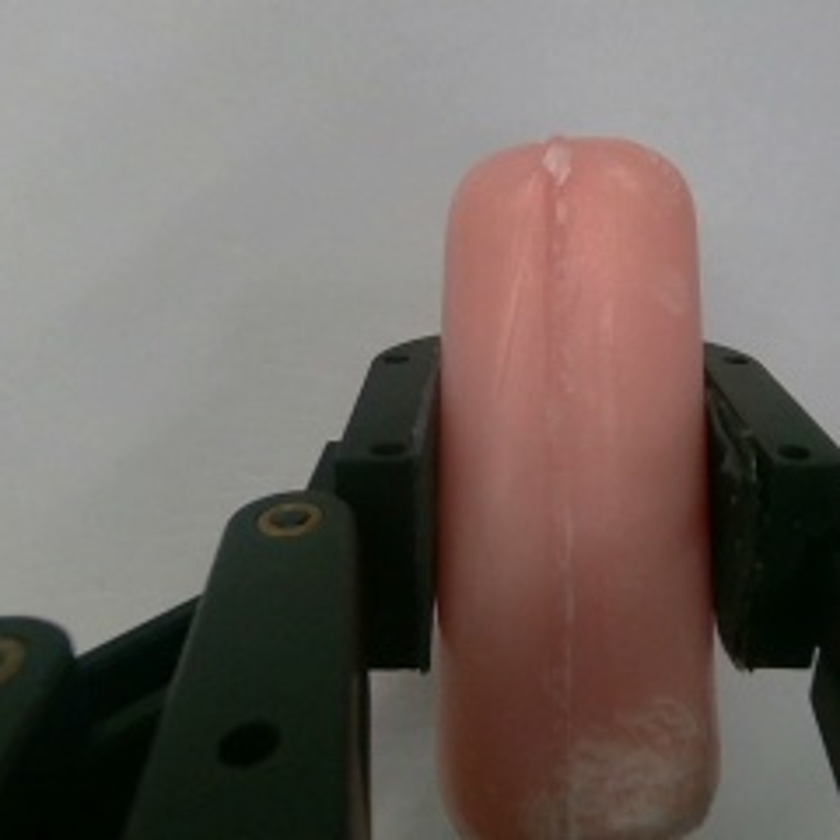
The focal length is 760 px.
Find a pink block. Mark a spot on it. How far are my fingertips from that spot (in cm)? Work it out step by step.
Where the fingertips would meet: pixel (544, 387), depth ≈ 10.8 cm
Pink block: pixel (575, 589), depth ≈ 7.0 cm
Forward = object depth − fingertip depth = 7.0 − 10.8 = -3.8 cm
Right of the fingertips ≈ 0.1 cm
Down from the fingertips ≈ 2.0 cm
Distance = √(forward² + right² + down²) = √((-3.8)² + 0.1² + 2.0²) = 4.3 cm
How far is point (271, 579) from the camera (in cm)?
6.5
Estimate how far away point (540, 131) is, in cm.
15.2
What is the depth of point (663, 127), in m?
0.15
